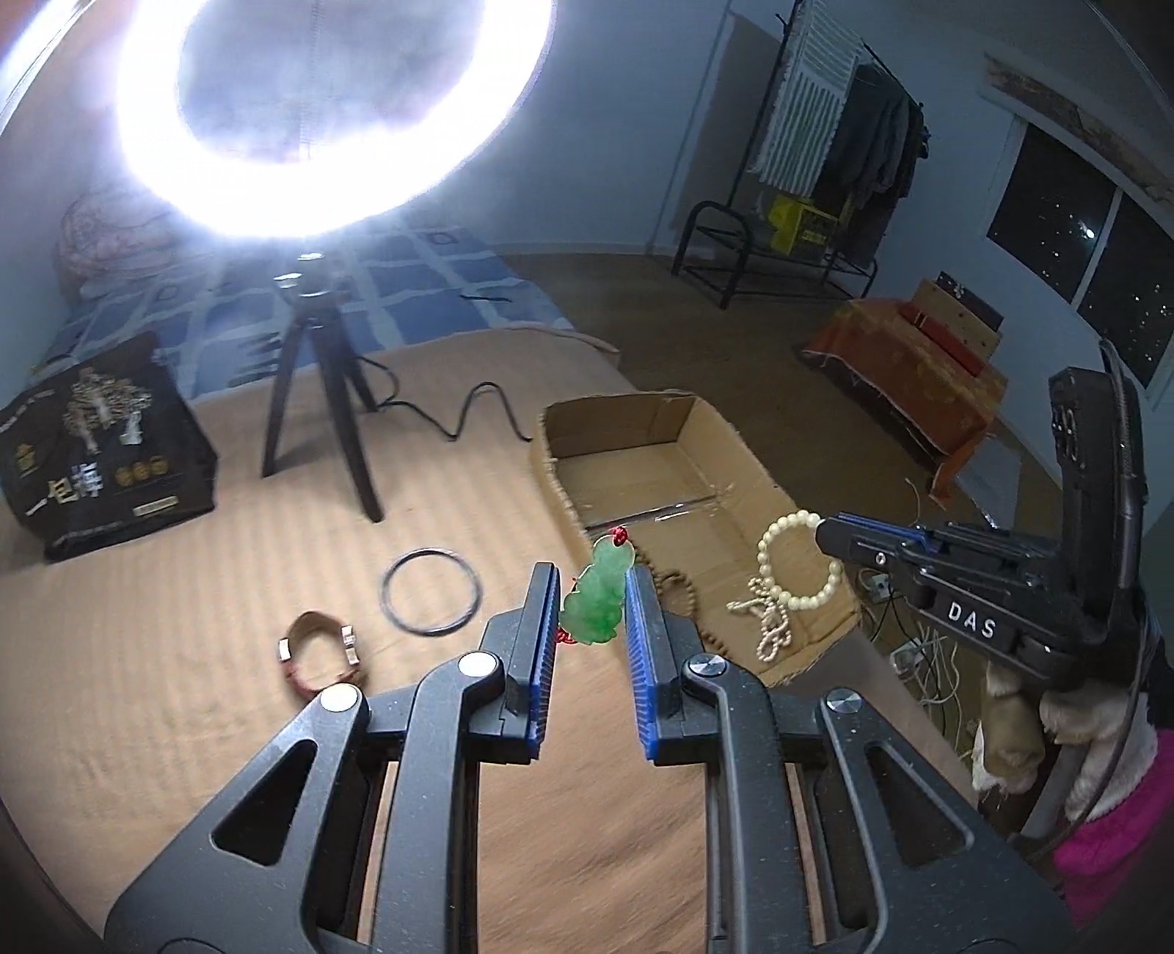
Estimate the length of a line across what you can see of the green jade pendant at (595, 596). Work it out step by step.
Real size ~ 3.3 cm
Edges: (585, 643), (610, 529)
Apparent size = sqrt((610 - 585)**2 + (643 - 529)**2) = 117 px
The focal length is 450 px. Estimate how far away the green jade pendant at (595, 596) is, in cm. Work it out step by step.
Depth = focal length * real size / apparent size = 450 * 3.3 / 117 = 12.7 cm
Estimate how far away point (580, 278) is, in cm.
161.0
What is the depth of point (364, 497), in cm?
32.3
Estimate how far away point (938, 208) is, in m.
1.763
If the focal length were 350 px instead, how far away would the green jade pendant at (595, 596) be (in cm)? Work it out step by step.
Depth = focal length * real size / apparent size = 350 * 3.3 / 117 = 9.9 cm
